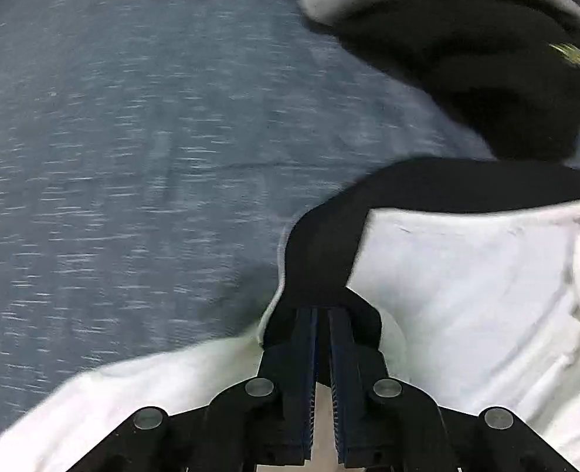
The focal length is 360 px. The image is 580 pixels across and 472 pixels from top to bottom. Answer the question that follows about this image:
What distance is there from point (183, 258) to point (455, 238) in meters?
0.14

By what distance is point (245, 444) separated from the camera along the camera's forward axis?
0.07 metres

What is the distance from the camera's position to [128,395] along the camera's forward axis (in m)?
0.14

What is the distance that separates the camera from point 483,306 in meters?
0.16

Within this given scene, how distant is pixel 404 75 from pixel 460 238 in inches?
5.63

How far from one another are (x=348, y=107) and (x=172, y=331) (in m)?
0.18

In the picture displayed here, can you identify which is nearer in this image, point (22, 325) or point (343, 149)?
point (22, 325)

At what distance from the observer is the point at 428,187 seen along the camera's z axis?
0.607 feet

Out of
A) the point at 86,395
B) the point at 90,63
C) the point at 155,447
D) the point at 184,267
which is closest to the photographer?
the point at 155,447

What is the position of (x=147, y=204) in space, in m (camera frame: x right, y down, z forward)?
(-0.079, -0.017, 0.187)

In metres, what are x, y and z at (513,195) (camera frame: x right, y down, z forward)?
(0.135, -0.023, 0.187)

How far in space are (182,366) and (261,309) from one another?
1.92 inches

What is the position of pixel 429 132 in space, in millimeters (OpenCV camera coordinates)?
(95, -71, 228)

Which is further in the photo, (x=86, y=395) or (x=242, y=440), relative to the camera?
(x=86, y=395)

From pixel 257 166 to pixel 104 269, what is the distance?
0.339ft

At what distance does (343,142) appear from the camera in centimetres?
21.8

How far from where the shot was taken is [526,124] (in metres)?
0.20

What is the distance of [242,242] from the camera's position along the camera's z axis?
0.625ft

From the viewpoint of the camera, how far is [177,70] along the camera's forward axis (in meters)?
0.23

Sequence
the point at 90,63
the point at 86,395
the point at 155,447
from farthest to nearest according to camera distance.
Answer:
the point at 90,63 → the point at 86,395 → the point at 155,447

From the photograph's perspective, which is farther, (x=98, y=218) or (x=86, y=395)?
(x=98, y=218)

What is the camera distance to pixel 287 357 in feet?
0.32

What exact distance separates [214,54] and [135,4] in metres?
0.12
